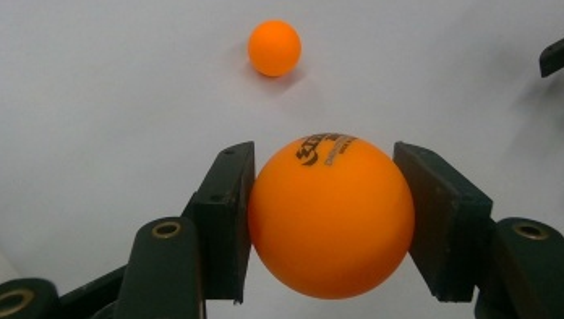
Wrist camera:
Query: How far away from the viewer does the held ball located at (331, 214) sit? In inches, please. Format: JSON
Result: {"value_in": 3.0}
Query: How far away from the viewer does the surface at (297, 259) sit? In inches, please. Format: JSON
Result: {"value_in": 3.1}
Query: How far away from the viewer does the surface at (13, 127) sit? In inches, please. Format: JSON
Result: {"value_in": 9.1}
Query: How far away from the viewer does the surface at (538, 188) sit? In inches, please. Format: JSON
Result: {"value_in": 10.1}
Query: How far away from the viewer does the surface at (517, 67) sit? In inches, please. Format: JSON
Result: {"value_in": 12.6}
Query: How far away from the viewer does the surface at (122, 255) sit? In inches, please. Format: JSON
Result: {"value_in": 7.8}
